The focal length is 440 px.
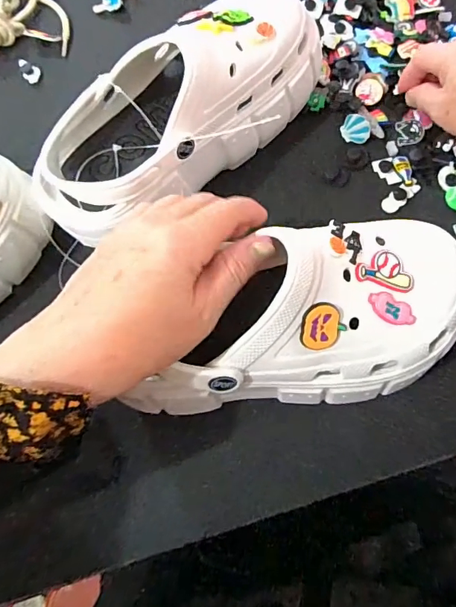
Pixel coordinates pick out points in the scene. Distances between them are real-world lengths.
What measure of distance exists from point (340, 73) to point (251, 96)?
12.4 centimetres

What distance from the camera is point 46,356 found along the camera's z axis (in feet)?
0.703

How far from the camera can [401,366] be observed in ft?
0.864

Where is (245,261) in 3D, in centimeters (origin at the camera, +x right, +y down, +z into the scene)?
(1.1, -2.3, 23.1)

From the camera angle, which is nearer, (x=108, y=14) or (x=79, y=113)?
(x=79, y=113)

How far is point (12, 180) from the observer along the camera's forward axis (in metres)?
0.332

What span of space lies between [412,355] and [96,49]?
412mm

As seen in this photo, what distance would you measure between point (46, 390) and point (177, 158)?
6.68 inches

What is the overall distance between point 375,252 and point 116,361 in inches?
6.06

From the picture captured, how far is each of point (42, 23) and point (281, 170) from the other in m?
0.294

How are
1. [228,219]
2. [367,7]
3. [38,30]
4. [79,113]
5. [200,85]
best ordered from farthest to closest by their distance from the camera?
[38,30]
[367,7]
[79,113]
[200,85]
[228,219]

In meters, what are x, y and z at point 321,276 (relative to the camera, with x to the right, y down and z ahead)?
(0.053, -0.016, 0.240)

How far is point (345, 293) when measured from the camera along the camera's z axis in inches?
9.85

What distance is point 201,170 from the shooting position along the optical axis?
33.2 centimetres

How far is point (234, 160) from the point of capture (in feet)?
1.150

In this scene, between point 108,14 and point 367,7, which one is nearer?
point 367,7

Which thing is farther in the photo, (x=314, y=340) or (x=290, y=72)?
(x=290, y=72)

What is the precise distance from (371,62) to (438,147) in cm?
11.1

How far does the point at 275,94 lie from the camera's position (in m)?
0.324

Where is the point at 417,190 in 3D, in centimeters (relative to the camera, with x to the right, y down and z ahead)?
(16.2, -9.6, 34.6)

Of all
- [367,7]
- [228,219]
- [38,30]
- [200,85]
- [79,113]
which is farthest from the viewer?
[38,30]

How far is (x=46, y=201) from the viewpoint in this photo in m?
0.327

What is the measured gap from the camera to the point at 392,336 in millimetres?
258
